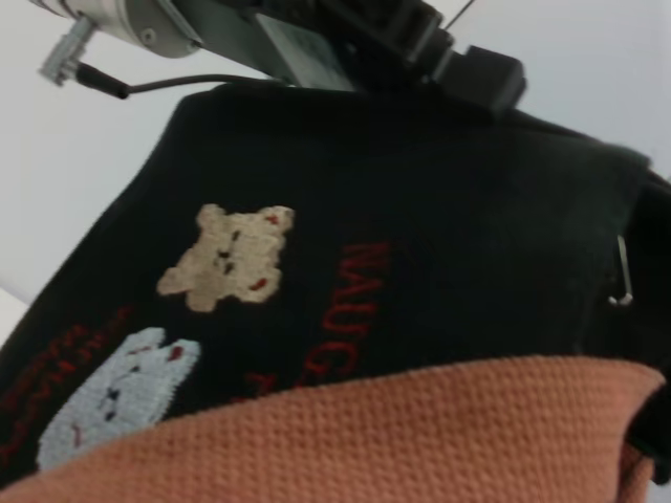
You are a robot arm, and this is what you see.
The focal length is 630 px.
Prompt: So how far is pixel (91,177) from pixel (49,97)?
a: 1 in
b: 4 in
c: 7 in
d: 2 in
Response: b

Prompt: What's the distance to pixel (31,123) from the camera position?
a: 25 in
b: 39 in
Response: a

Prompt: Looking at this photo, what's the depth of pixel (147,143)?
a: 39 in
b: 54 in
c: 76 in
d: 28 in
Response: d

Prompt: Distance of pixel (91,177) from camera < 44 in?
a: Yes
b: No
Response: a

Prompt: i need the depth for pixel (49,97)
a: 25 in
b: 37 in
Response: a

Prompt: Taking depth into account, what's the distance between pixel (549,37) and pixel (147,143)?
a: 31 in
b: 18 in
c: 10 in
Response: b

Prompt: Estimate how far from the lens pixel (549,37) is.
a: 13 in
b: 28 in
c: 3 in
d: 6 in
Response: b

